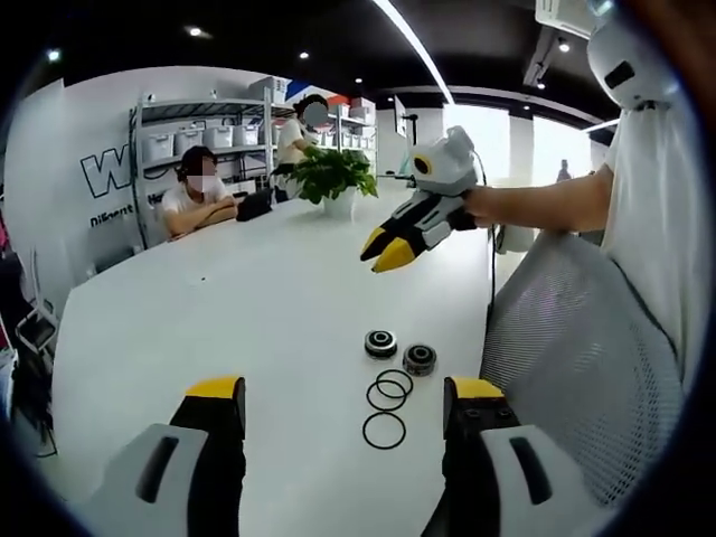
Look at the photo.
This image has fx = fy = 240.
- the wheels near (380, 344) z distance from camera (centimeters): 29.4
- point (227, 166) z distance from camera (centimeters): 248.4
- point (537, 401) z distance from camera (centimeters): 15.6
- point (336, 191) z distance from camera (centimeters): 90.7
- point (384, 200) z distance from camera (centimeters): 133.7
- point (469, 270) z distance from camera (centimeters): 51.7
